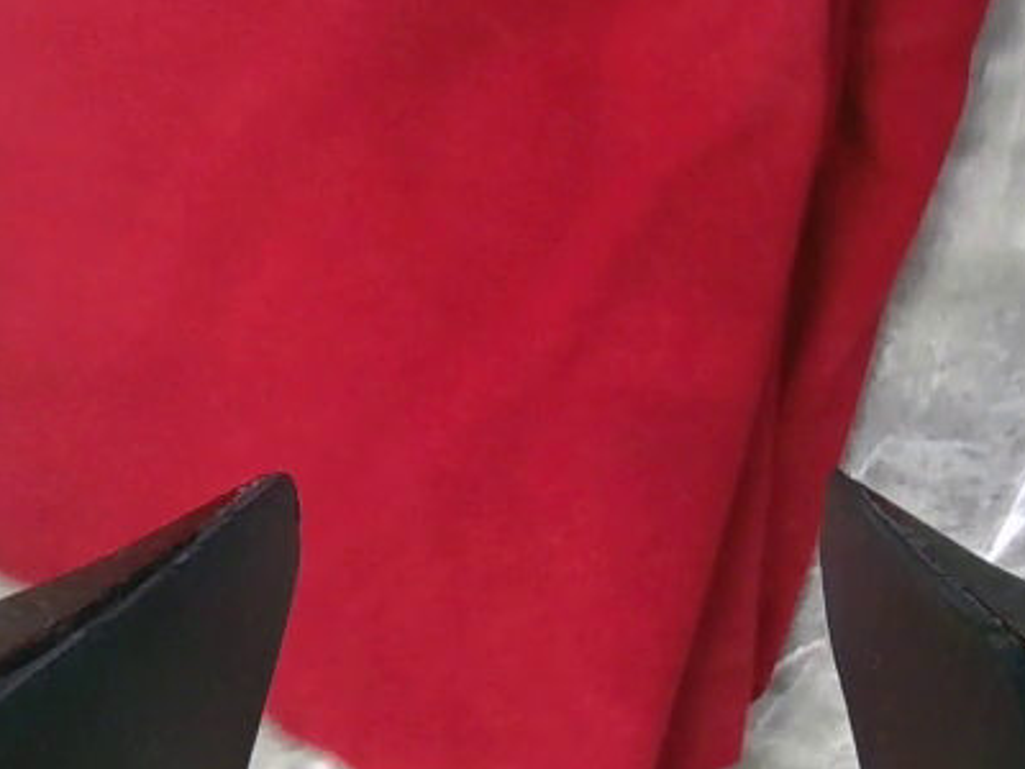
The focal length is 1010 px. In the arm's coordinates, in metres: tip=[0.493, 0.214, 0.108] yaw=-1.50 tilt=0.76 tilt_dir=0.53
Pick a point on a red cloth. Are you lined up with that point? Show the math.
Red cloth: at (485, 216)
Going straight down, the gripper lands at: (670, 420)
Error right in the picture ≈ -0.042 m
Error up in the picture ≈ 0.038 m
Picture right, in the arm's axes = (cos(yaw), sin(yaw)) = (cos(-1.50), sin(-1.50)) = (0.071, -0.997)
Picture up, in the arm's axes = (-sin(yaw), cos(yaw)) = (0.997, 0.071)
Move = error right × picture right + error up × picture up = -0.042 × (0.071, -0.997) + 0.038 × (0.997, 0.071) = (0.035, 0.045) m
Goal = tip + move = (0.493, 0.214) + (0.035, 0.045) = (0.528, 0.259) m
Length of the move = √(0.035² + 0.045²) = 0.057 m
Lined up (within 0.02 m)? 0.057 ≥ 0.02, so no
